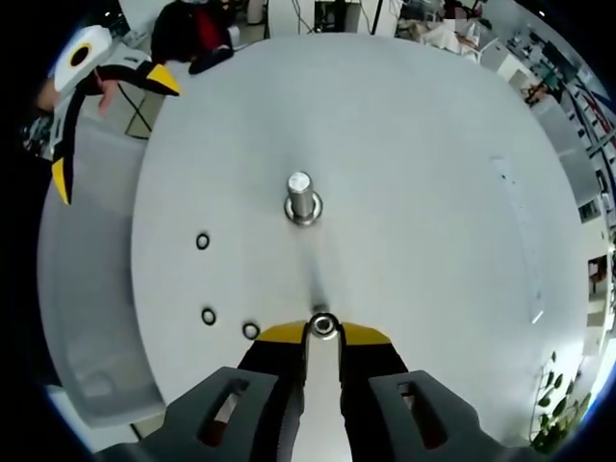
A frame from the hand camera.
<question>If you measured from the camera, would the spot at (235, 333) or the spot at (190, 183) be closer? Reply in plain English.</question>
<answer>The nearer one is the spot at (235, 333).</answer>
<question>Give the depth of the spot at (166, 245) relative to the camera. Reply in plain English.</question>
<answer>About 19.6 cm from the camera.</answer>
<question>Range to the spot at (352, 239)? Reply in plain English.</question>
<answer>It's roughly 19.8 cm from the lens.</answer>
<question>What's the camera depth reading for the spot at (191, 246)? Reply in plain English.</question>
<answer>Estimated at 19.6 cm.</answer>
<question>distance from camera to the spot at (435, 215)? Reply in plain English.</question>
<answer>The spot at (435, 215) sits about 20.5 cm away.</answer>
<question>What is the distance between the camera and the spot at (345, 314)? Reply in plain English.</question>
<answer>About 18.1 cm.</answer>
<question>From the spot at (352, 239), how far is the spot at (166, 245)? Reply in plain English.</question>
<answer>Around 21.3 cm.</answer>
